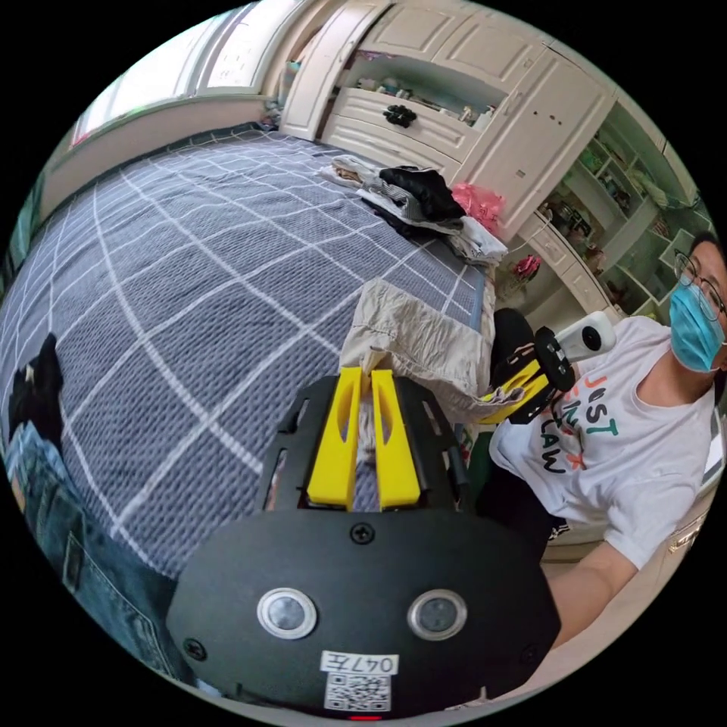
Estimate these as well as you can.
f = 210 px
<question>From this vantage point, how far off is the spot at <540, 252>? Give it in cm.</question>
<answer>92.5 centimetres.</answer>
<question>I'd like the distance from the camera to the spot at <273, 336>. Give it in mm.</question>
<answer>265 millimetres.</answer>
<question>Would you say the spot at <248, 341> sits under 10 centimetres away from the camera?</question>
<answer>No.</answer>
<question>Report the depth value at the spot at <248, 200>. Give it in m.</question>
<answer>0.413 metres.</answer>
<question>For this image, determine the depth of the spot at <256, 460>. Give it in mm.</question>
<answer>184 millimetres.</answer>
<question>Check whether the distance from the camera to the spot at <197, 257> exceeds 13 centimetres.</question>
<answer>Yes.</answer>
